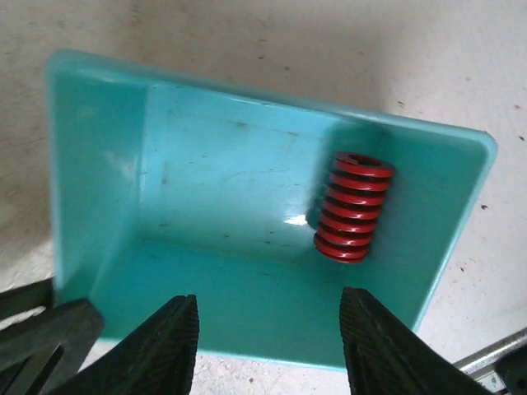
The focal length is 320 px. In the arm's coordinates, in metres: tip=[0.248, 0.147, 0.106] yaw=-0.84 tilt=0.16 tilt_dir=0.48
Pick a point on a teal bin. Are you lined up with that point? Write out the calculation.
Teal bin: at (189, 180)
Spot straight below the gripper: (259, 204)
Error right in the picture ≈ -0.038 m
Error up in the picture ≈ 0.014 m
Picture right, in the arm's axes = (cos(yaw), sin(yaw)) = (cos(-0.84), sin(-0.84)) = (0.667, -0.745)
Picture up, in the arm's axes = (-sin(yaw), cos(yaw)) = (0.745, 0.667)
Move = error right × picture right + error up × picture up = -0.038 × (0.667, -0.745) + 0.014 × (0.745, 0.667) = (-0.015, 0.038) m
Target = tip + move = (0.248, 0.147) + (-0.015, 0.038) = (0.233, 0.185) m
Length of the move = √((-0.015)² + 0.038²) = 0.041 m
Lined up (within 0.02 m)? 0.041 ≥ 0.02, so no
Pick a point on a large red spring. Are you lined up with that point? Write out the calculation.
Large red spring: at (359, 184)
Spot straight below the gripper: (259, 204)
Error right in the picture ≈ 0.046 m
Error up in the picture ≈ 0.019 m
Picture right, in the arm's axes = (cos(yaw), sin(yaw)) = (cos(-0.84), sin(-0.84)) = (0.667, -0.745)
Picture up, in the arm's axes = (-sin(yaw), cos(yaw)) = (0.745, 0.667)
Move = error right × picture right + error up × picture up = 0.046 × (0.667, -0.745) + 0.019 × (0.745, 0.667) = (0.045, -0.022) m
Target = tip + move = (0.248, 0.147) + (0.045, -0.022) = (0.293, 0.125) m
Length of the move = √(0.045² + (-0.022)²) = 0.050 m
Lined up (within 0.02 m)? 0.050 ≥ 0.02, so no
